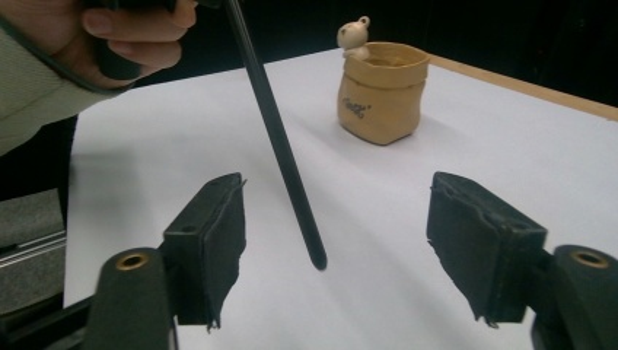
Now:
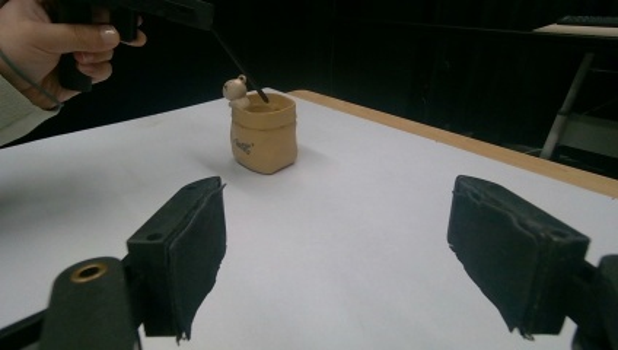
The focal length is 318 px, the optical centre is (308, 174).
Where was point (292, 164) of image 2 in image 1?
[410, 135]
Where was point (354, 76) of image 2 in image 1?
[454, 37]
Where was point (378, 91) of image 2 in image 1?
[480, 55]
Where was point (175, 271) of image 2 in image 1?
on the gripper
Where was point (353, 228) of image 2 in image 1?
hidden
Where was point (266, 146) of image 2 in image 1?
[384, 110]
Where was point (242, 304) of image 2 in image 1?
[367, 319]
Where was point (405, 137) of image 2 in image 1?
[557, 112]
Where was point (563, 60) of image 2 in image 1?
out of view
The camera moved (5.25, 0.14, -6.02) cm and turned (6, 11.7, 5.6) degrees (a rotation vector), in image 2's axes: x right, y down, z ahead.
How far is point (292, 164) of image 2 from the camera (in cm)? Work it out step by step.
Match in image 1: (410, 135)
Lens distortion: small
Corrected for the turn = (410, 135) rotated by (-6, -11.7, -5.6) degrees = (339, 163)
Parallax in x = 339 − 292 = 47 px
Pixels from centre = 339 − 308 = 31 px
Depth = (focal length × move right − pixels from centre × move ahead) / parallax = (318 × 5.25 − 31 × (-6.02)) / 47 = (1669.5 − (-186.62)) / 47 = 1856.12 / 47 = 39.5 cm
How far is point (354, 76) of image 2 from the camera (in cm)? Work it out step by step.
Match in image 1: (454, 37)
Lens distortion: small
Corrected for the turn = (454, 37) rotated by (-6, -11.7, -5.6) degrees = (367, 73)
Parallax in x = 367 − 354 = 13 px
Pixels from centre = 367 − 308 = 59 px
Depth = (focal length × move right − pixels from centre × move ahead) / parallax = (318 × 5.25 − 59 × (-6.02)) / 13 = (1669.5 − (-355.18)) / 13 = 2024.68 / 13 = 155.7 cm
